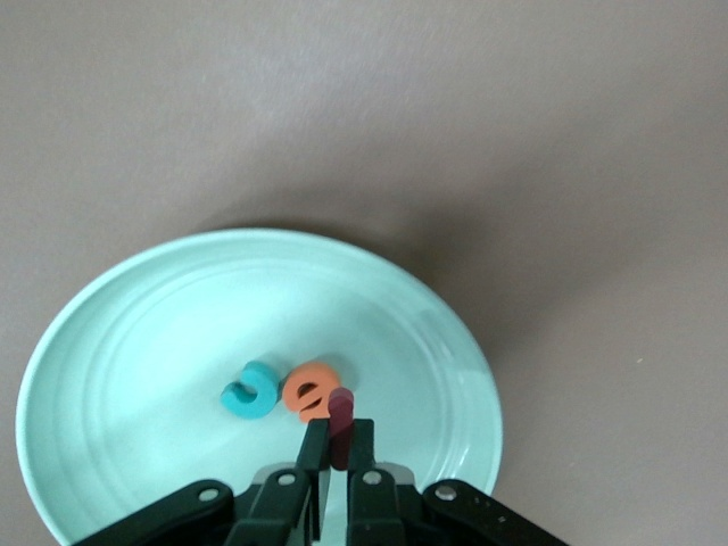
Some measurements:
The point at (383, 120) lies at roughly 0.172 meters from the camera.
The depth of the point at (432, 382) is 0.193 meters.
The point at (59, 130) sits 0.165 meters from the camera.
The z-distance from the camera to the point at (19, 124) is 0.164 meters.
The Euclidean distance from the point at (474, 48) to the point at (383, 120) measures 0.043 meters.
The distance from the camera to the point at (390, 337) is 0.186 meters.
